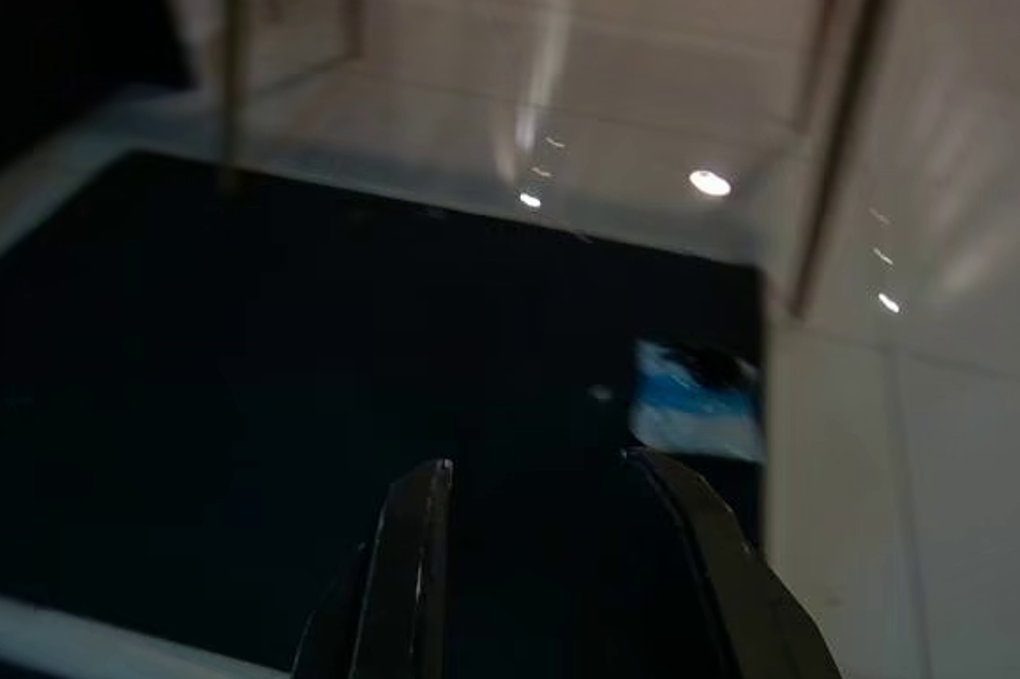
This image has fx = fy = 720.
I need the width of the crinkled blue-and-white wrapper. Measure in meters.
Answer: Close to 0.174 metres.
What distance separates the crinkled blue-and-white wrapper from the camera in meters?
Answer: Its depth is about 0.966 metres.
